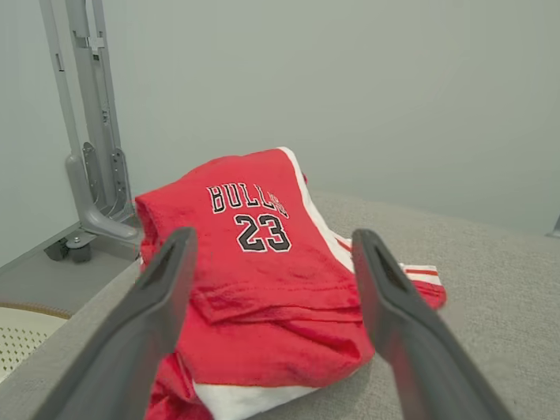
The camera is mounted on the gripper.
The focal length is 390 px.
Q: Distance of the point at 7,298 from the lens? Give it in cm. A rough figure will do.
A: 79
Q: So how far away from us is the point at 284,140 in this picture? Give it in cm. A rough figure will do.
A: 82
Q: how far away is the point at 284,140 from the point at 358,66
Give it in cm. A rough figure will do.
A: 20
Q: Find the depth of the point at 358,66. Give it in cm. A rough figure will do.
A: 72
